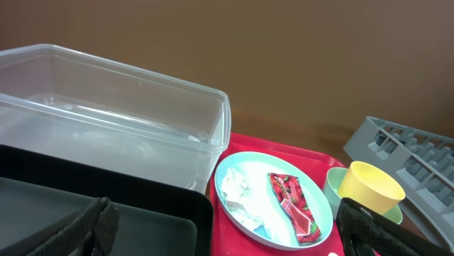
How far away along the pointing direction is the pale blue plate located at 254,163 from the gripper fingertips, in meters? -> 0.277m.
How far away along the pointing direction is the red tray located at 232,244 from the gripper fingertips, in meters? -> 0.116m.
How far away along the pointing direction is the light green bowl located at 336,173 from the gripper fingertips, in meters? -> 0.251m.
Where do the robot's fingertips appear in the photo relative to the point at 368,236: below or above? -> Above.
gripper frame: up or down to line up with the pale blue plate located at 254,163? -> Down.
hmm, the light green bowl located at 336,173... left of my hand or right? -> Right.
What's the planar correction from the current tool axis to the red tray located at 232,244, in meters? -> Right: 0.007m; down: 0.174m.
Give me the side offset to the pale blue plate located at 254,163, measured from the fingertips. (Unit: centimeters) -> Right: 4.9cm.
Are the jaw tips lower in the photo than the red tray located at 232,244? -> No.
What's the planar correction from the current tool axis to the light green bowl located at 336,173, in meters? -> Right: 0.188m; down: 0.170m.
